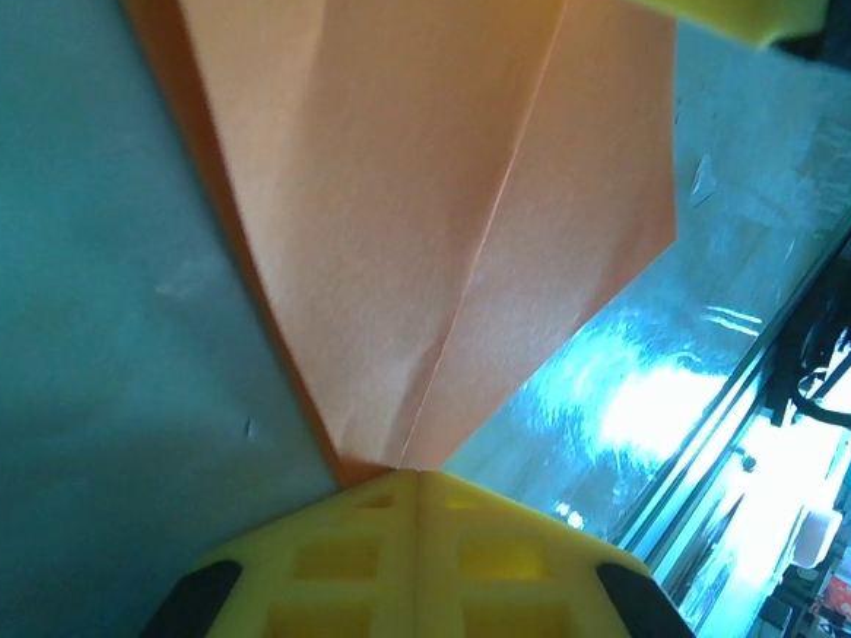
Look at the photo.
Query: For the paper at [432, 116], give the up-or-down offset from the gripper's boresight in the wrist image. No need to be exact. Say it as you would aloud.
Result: six centimetres up
